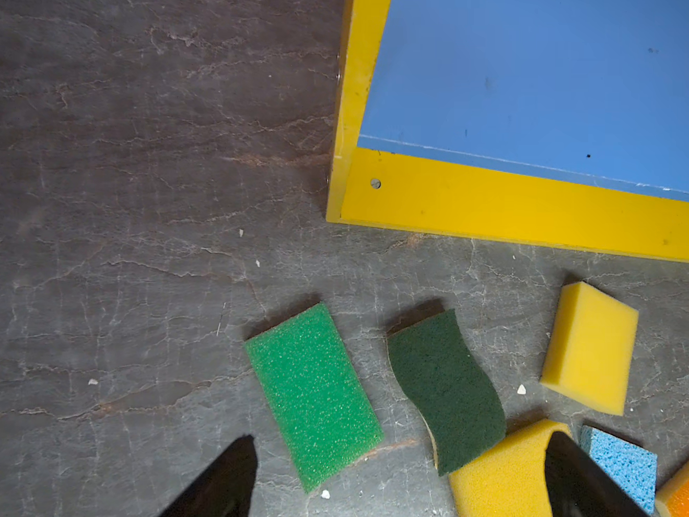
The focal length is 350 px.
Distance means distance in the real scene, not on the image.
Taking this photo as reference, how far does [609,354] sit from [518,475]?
5.33 inches

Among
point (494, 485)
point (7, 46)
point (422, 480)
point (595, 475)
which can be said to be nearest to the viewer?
point (595, 475)

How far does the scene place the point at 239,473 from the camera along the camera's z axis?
0.091m

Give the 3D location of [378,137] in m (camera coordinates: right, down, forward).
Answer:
(0.020, -0.063, 0.194)

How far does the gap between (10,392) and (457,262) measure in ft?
1.158

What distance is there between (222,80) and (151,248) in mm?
159

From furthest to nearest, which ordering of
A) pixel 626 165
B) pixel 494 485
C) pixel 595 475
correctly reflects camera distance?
pixel 494 485, pixel 626 165, pixel 595 475

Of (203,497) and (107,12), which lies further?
(107,12)

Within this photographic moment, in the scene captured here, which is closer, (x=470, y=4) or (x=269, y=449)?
(x=470, y=4)

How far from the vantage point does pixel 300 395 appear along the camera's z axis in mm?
280

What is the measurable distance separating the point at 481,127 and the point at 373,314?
176 millimetres

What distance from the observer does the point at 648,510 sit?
0.942 ft

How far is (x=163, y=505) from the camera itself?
0.912ft

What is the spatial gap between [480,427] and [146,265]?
0.298 meters

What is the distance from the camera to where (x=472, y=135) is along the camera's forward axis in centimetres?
20.0

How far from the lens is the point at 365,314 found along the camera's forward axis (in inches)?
12.49

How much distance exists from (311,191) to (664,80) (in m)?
0.295

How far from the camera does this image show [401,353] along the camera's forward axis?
291 millimetres

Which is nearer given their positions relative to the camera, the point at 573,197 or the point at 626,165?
the point at 626,165

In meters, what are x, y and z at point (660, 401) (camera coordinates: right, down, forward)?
(0.330, 0.141, 0.323)

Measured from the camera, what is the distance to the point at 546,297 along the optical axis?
33.5 centimetres

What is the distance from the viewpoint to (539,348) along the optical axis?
1.062ft

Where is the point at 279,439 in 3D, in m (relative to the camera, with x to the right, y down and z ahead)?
(-0.048, 0.133, 0.291)
